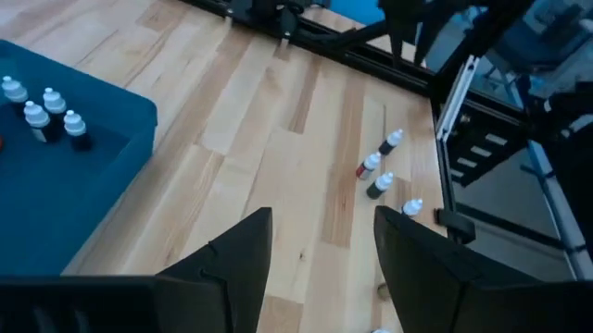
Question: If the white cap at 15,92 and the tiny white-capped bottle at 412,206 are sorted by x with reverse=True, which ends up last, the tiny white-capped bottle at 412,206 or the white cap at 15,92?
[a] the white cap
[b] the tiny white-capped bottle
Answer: [a]

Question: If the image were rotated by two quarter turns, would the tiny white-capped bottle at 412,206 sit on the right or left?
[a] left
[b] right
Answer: [a]

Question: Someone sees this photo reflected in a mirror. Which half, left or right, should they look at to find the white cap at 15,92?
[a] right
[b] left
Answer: [a]

